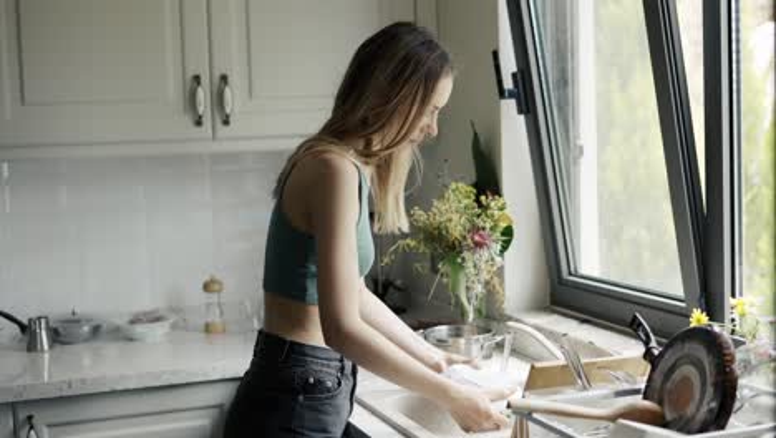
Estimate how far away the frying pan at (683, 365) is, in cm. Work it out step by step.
Edge pixels: (687, 326), (687, 434)
Real size ≈ 14.7 cm
Size in pixels = 434 - 326 = 108 px
Focal length ≈ 1120 px
Distance from the camera = focal length * real size / size in pixels = 1120 * 14.7 / 108 = 152.4 cm
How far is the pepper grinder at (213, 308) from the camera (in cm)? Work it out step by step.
Edge pixels: (212, 275), (214, 334)
Real size ≈ 16.5 cm
Size in pixels = sqrt((214 - 212)^2 + (334 - 275)^2) = 59 px
Distance from the camera = focal length * real size / size in pixels = 1120 * 16.5 / 59 = 313.2 cm
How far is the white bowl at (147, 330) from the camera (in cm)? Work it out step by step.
Edge pixels: (122, 332), (171, 326)
Real size ≈ 13.3 cm
Size in pixels = sqrt((171 - 122)^2 + (332 - 326)^2) = 49 px
Distance from the camera = focal length * real size / size in pixels = 1120 * 13.3 / 49 = 304.0 cm
